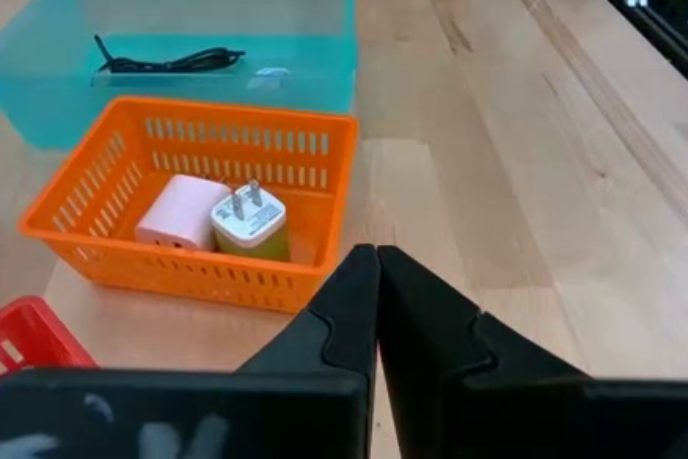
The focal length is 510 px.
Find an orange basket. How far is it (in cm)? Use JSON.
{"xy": [156, 139], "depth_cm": 32.5}
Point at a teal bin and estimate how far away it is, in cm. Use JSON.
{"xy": [165, 10], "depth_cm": 46.8}
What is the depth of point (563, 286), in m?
0.277
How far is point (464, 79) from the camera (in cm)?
42.7
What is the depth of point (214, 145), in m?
0.321
